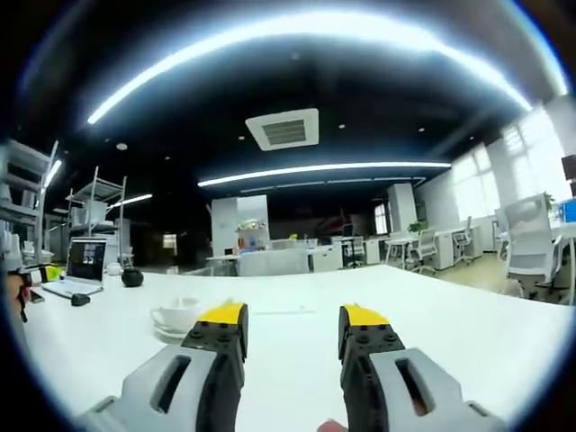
Q: How far into the scene is the cup located at 177,315, counting from the camera? I need it in feet.
A: Roughly 1.0 ft
Q: Which is nearer in depth, the point at 339,94 or the point at 297,59?
A: The point at 297,59
Q: In terms of distance to the camera, which is greater: the point at 306,147 or the point at 331,75?
A: The point at 306,147
Q: Say the depth of the point at 429,112. I need it in feet.
A: Roughly 6.7 ft
Q: For this image, determine the depth of the point at 184,330. I need it in feet.
A: Roughly 1.0 ft
Q: I'd like the distance from the camera to the point at 418,128. I need it in feet.
A: Roughly 8.2 ft
